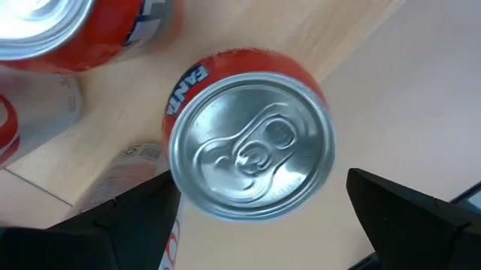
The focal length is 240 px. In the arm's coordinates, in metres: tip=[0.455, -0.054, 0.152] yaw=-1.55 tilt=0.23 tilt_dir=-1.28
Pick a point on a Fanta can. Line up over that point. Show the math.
Fanta can: at (252, 153)
Where the gripper would land: (265, 179)
Offset right in the picture ~ -0.011 m
Offset up in the picture ~ 0.020 m
Picture right, in the arm's axes = (cos(yaw), sin(yaw)) = (cos(-1.55), sin(-1.55)) = (0.021, -1.000)
Picture up, in the arm's axes = (-sin(yaw), cos(yaw)) = (1.000, 0.021)
Move = offset right * picture right + offset up * picture up = -0.011 * (0.021, -1.000) + 0.020 * (1.000, 0.021) = (0.020, 0.011) m
Goal = tip + move = (0.455, -0.054) + (0.020, 0.011) = (0.475, -0.043) m
Distance to move = sqrt(0.020**2 + 0.011**2) = 0.023 m
Lined up before moving (within 0.02 m)? 0.023 >= 0.02, so no
